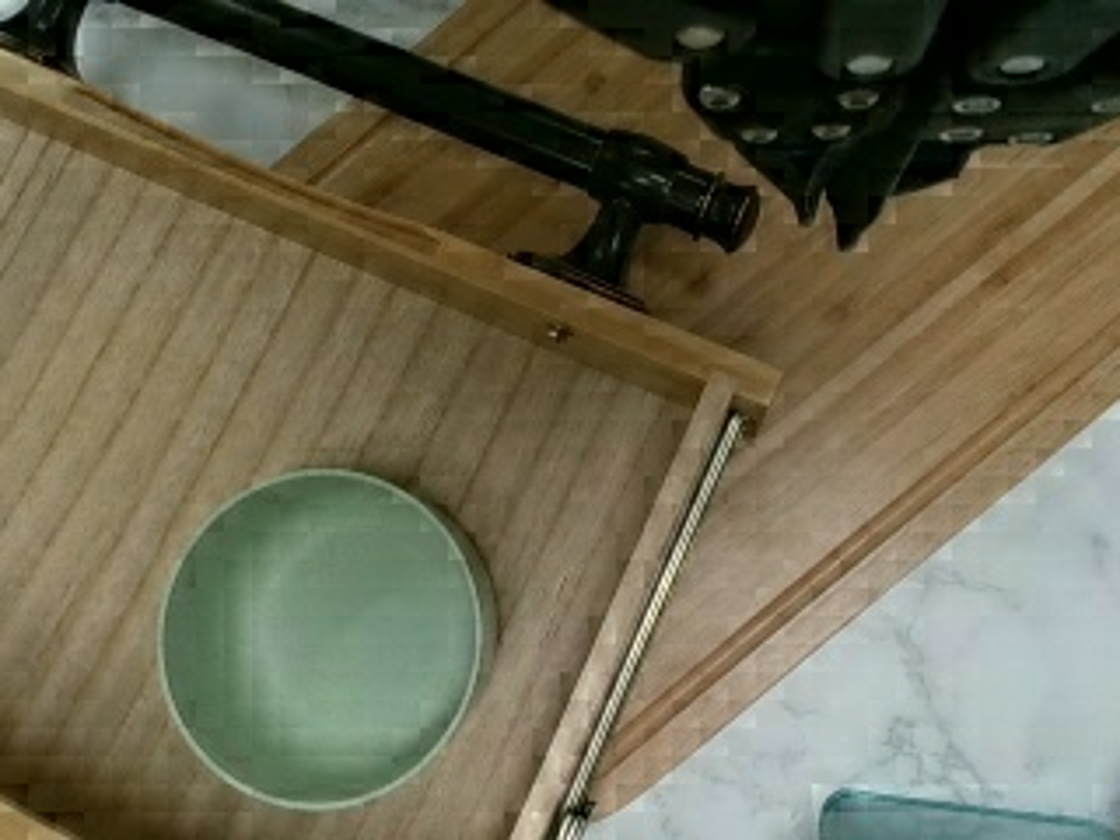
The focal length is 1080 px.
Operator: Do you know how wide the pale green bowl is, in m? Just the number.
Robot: 0.116
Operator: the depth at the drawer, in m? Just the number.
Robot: 0.442
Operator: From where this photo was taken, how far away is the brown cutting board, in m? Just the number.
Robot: 0.426
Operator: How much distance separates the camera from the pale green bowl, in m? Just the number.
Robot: 0.415
